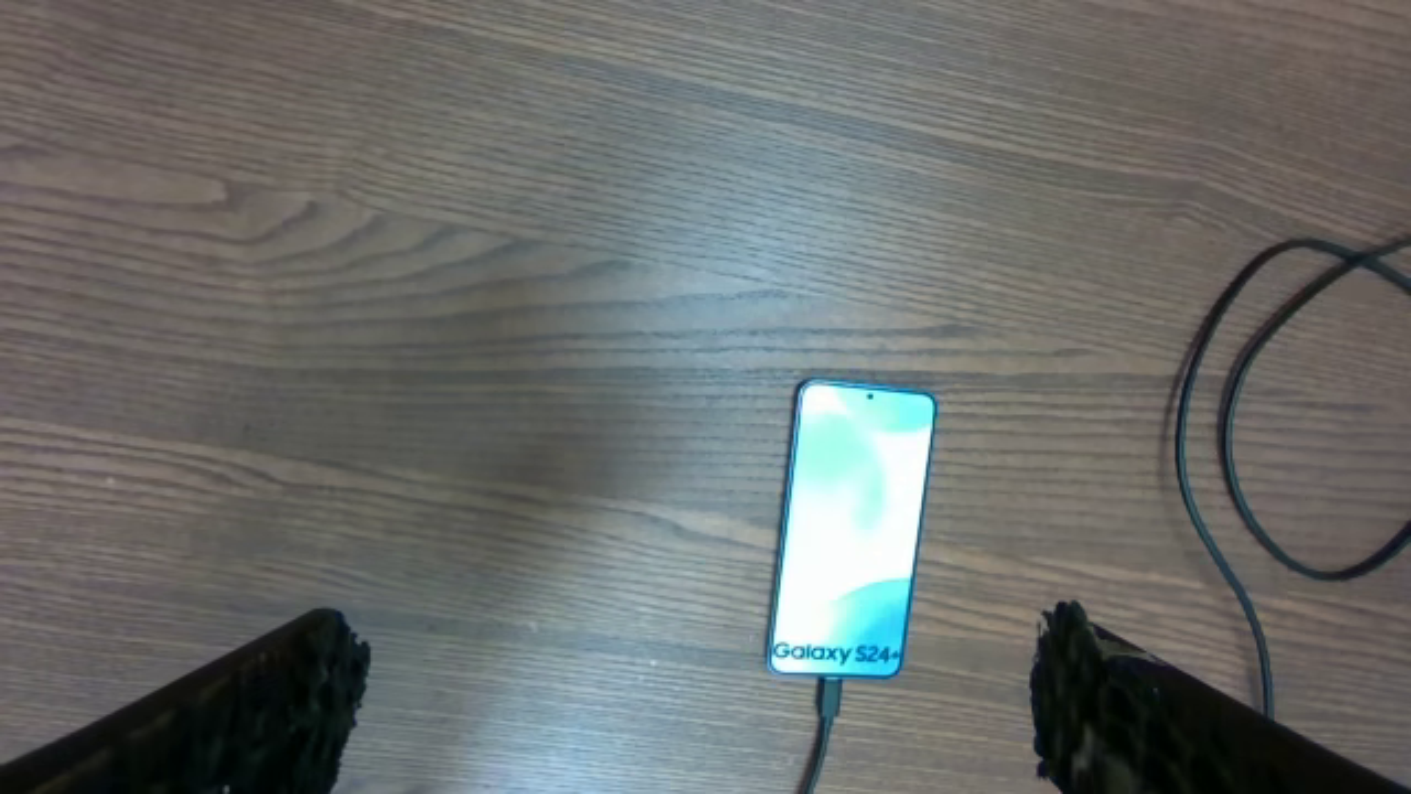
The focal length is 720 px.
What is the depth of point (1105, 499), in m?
0.407
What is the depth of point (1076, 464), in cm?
40.3
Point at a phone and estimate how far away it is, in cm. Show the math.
Pixel: (865, 426)
Opposite edges: (835, 675), (869, 384)
Size in pixels = sqrt((869 - 835)^2 + (675 - 384)^2) = 293 px
Real size ≈ 15.8 cm
Distance from the camera = focal length * real size / size in pixels = 720 * 15.8 / 293 = 38.8 cm
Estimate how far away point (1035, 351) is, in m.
0.392
